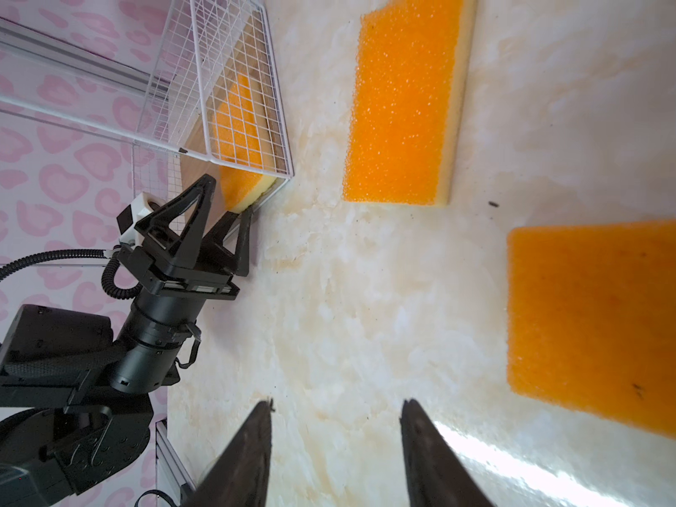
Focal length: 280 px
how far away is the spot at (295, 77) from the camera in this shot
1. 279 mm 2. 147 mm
1. 279 mm

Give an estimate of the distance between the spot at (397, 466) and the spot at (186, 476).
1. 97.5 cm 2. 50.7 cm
2. 50.7 cm

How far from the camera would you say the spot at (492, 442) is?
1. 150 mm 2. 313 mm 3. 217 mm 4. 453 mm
1. 150 mm

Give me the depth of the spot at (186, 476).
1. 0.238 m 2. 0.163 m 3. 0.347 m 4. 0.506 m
4. 0.506 m

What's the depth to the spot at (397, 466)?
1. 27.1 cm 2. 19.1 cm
2. 19.1 cm

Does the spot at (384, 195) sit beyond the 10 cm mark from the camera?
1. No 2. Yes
2. Yes

